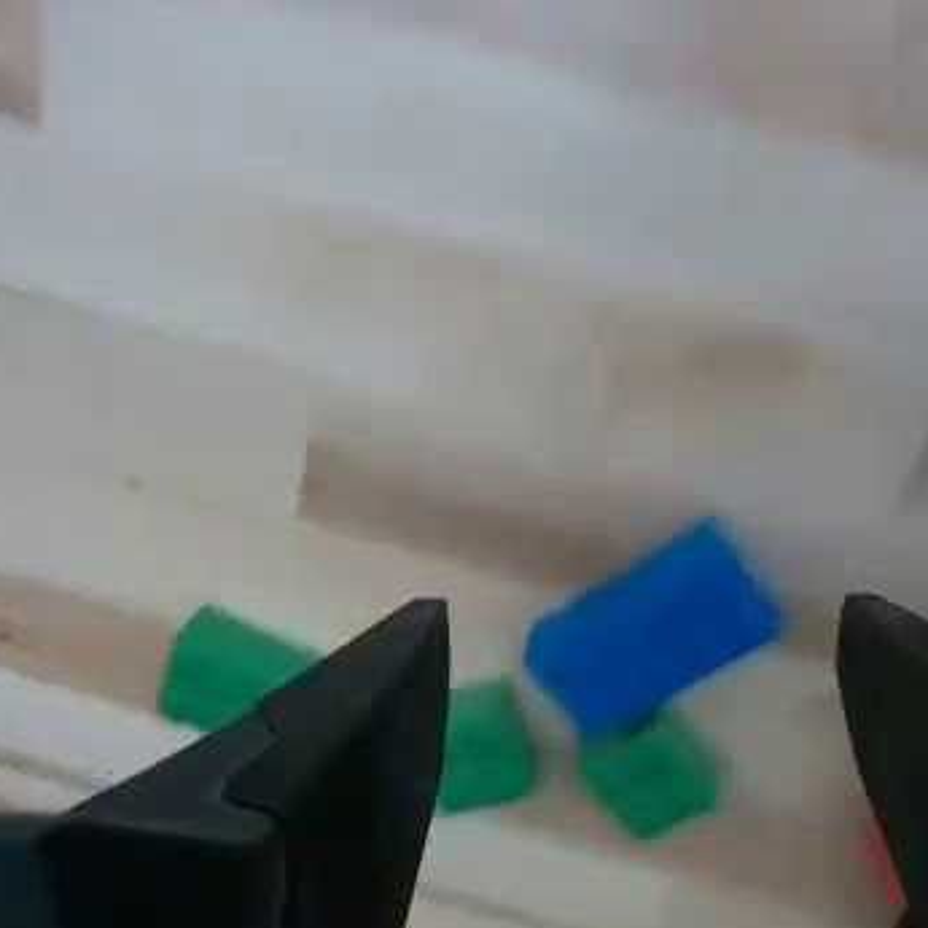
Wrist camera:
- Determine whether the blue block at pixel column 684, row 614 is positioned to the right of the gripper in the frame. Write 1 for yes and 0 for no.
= 1
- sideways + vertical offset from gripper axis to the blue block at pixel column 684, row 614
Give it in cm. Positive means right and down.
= 2.4, 5.3
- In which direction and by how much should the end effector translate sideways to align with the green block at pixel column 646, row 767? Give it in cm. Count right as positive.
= 1.7
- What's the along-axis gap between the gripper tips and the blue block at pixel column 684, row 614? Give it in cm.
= 10.4
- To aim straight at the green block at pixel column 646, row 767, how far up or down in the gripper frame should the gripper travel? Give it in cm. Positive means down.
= 10.7
